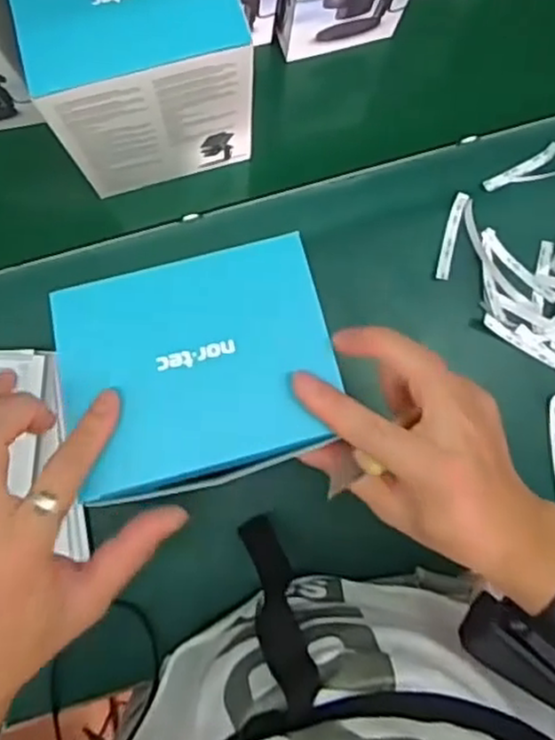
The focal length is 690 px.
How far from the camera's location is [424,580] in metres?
0.59

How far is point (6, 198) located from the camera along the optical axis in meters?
0.94

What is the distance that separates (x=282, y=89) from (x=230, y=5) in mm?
315

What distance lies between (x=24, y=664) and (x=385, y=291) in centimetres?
40.3

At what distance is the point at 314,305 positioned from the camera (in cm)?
39.0

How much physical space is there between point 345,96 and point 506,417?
390mm

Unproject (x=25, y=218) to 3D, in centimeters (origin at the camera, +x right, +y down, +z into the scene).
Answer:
(-37.3, -23.0, 97.3)

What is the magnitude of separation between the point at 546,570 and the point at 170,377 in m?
0.22

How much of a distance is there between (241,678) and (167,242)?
1.124 ft

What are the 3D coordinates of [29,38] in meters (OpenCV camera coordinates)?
(-0.161, -0.213, 0.395)

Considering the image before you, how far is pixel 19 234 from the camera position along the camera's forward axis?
980mm

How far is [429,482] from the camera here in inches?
14.66

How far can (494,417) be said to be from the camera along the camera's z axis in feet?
1.34

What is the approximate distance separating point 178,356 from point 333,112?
0.52m

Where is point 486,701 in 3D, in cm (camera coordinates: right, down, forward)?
(11.1, 16.5, 44.3)

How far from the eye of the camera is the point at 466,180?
63.2 centimetres

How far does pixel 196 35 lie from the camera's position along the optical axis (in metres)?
0.41

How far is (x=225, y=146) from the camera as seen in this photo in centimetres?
58.2
